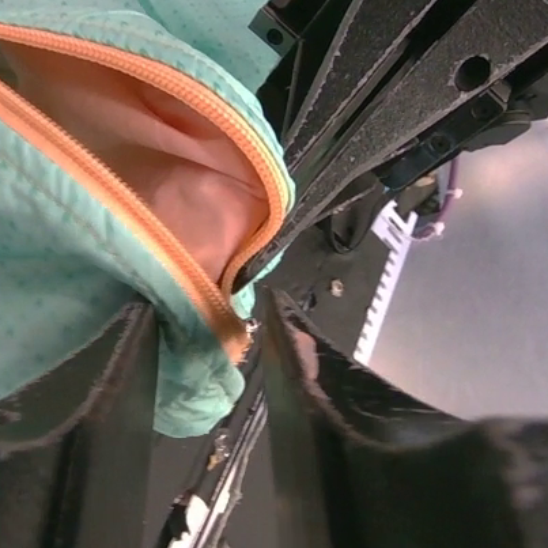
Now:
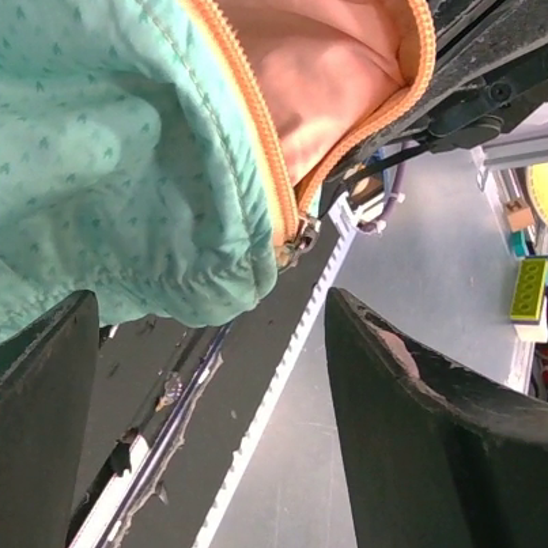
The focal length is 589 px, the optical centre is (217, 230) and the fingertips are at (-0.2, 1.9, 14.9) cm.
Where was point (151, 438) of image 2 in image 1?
[207, 497]
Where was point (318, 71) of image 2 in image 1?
[200, 202]
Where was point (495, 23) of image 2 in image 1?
[370, 118]
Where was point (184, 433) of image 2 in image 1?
[240, 487]
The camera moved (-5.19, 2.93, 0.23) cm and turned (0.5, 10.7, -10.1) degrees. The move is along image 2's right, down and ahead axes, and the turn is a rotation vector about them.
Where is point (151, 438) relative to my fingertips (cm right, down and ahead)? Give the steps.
Match in image 1: (207, 497)
Lens distortion: small
With the camera's turn undone = (207, 497) rotated by (-0.5, -10.7, 10.1) degrees = (46, 495)
Shift in x = 46 - 151 = -105 px
Pixels from centre = 46 - 217 = -171 px
Depth = (focal length * move right - pixels from centre * move ahead) / shift = (589 * (-5.19) - (-171) * 0.23) / (-105) = (-3056.91 - (-39.33)) / (-105) = -3017.58 / (-105) = 28.7 cm
Right of the camera = (x - centre x) * depth / focal length = (151 - 217) * 28.7 / 589 = -3.2 cm
Down from the camera = (y - centre y) * depth / focal length = (438 - 230) * 28.7 / 589 = 10.1 cm
Offset = (right, down, depth) - fingertips = (-3.2, 10.1, 28.7) - (-0.2, 1.9, 14.9) = (-3.0, 8.2, 13.8) cm
Between the fingers? no
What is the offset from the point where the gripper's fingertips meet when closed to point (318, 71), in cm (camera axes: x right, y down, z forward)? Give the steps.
Match in image 1: (200, 202)
Lens distortion: small
With the camera's turn undone = (200, 202) rotated by (-0.5, -10.7, 10.1) degrees = (94, 194)
Shift in x = 94 - 318 = -224 px
Pixels from centre = 94 - 217 = -123 px
Depth = (focal length * move right - pixels from centre * move ahead) / shift = (589 * (-5.19) - (-123) * 0.23) / (-224) = (-3056.91 - (-28.29)) / (-224) = -3028.62 / (-224) = 13.5 cm
Right of the camera = (x - centre x) * depth / focal length = (318 - 217) * 13.5 / 589 = 2.3 cm
Down from the camera = (y - centre y) * depth / focal length = (71 - 230) * 13.5 / 589 = -3.6 cm
Offset = (right, down, depth) - fingertips = (2.3, -3.6, 13.5) - (-0.2, 1.9, 14.9) = (2.5, -5.5, -1.4) cm
Between the fingers? no
